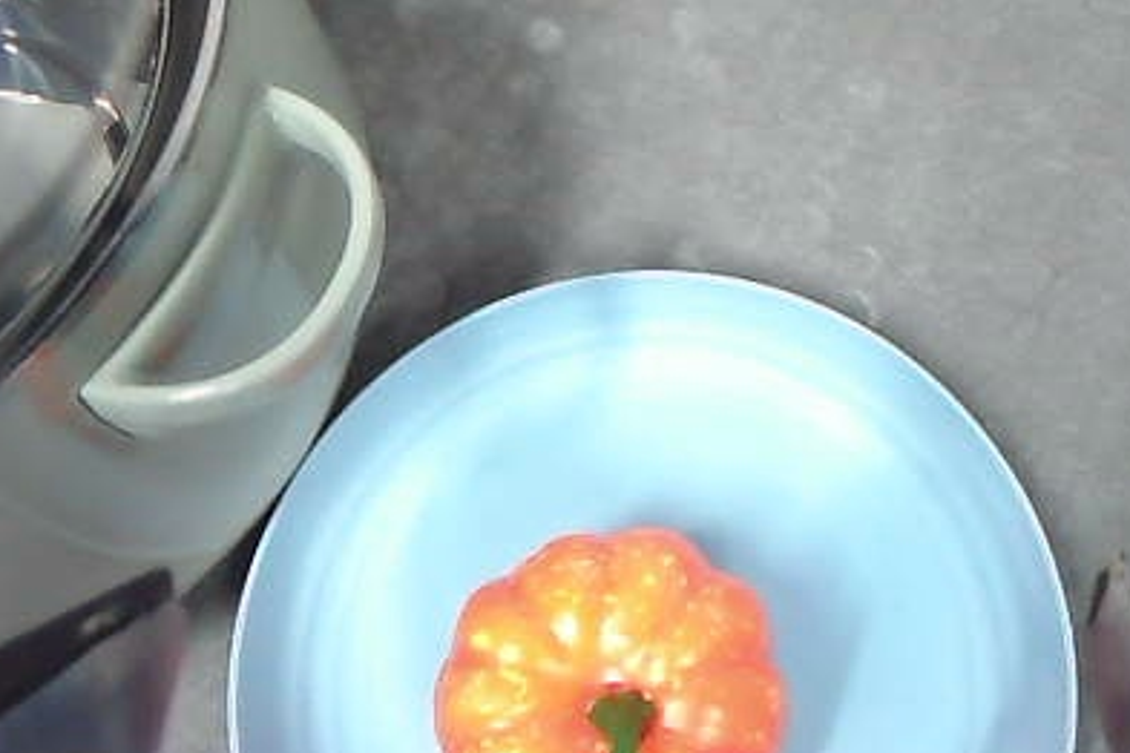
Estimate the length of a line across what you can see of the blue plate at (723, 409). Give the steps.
Actual size ≈ 20.0 cm
Opposite edges: (234, 661), (1071, 661)
Apparent size = 1071 - 234 = 837 px
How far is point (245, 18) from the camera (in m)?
0.256
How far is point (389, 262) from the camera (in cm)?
37.9
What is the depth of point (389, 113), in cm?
39.8
